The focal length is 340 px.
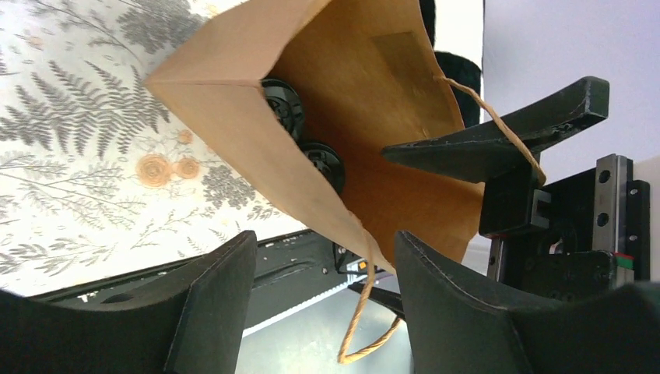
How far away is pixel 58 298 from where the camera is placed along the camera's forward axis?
335mm

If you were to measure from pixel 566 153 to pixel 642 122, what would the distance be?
0.418 ft

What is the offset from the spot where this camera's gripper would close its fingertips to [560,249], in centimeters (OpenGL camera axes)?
(12.1, -1.2, -2.2)

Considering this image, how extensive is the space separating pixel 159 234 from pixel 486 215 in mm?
363

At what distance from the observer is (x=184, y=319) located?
0.072 metres

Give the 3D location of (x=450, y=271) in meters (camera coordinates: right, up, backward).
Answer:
(0.033, -0.023, -0.093)

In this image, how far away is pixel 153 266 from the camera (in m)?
0.401

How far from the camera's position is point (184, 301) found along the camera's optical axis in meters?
0.073

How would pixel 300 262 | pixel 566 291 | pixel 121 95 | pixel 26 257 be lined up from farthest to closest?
pixel 300 262 → pixel 121 95 → pixel 26 257 → pixel 566 291

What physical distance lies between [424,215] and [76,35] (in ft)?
1.288

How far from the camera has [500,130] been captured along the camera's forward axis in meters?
0.183

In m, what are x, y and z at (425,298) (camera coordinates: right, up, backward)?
(0.027, -0.032, -0.098)

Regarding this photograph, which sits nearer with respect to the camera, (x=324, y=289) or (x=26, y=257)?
(x=26, y=257)

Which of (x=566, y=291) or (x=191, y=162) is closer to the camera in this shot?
(x=566, y=291)

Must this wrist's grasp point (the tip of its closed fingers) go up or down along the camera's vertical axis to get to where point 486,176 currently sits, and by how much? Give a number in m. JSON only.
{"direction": "up", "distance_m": 0.028}

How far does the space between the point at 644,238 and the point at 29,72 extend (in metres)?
0.465

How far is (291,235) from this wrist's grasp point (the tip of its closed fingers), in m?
0.423

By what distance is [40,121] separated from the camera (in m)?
0.318

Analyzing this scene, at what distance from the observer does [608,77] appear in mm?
639

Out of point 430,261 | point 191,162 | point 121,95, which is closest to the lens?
point 430,261

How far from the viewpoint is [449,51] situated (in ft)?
1.862

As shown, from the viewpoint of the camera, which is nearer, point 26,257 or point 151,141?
point 26,257

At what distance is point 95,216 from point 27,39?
178 mm

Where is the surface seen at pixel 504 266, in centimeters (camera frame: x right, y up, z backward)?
(10.6, -4.6, -20.4)

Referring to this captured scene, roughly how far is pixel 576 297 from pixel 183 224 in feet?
1.342

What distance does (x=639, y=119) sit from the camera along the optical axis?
619 millimetres

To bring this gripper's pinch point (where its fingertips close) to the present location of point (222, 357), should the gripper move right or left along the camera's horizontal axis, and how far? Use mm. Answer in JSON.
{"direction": "left", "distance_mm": 30}
